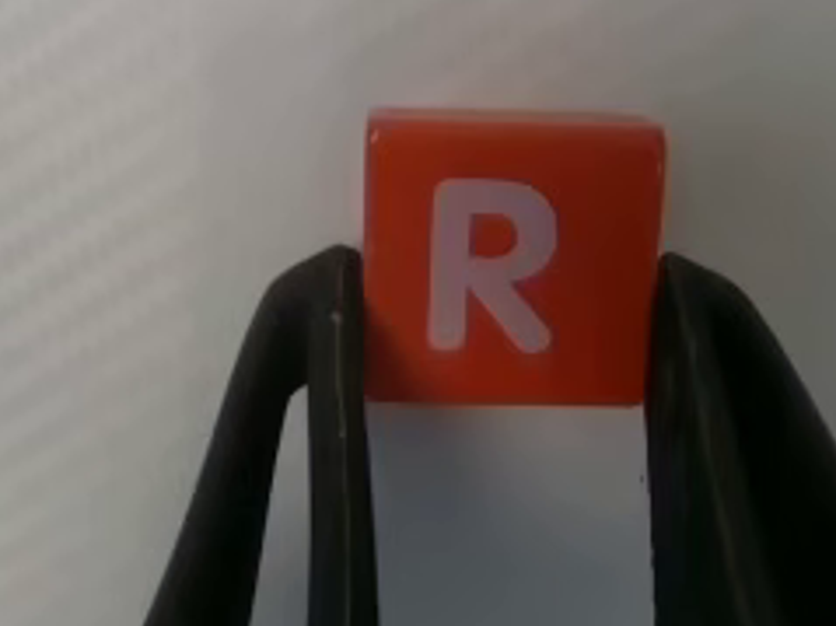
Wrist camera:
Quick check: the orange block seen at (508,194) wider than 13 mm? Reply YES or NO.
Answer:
YES
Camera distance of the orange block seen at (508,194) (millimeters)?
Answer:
113 mm
